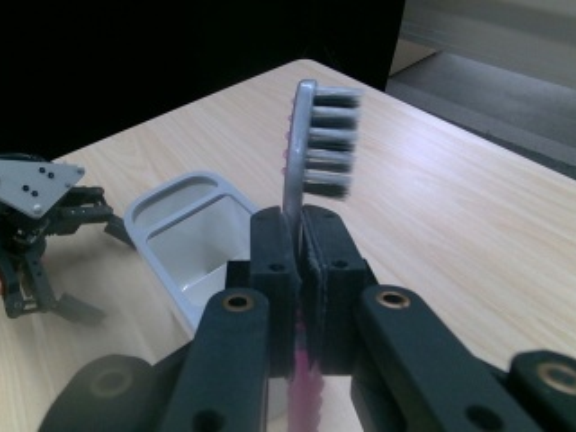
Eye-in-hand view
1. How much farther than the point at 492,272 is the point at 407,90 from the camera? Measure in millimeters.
Around 1583 mm.
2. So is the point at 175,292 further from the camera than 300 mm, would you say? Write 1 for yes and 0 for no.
0
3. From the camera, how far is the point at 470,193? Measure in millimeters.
Around 424 mm.
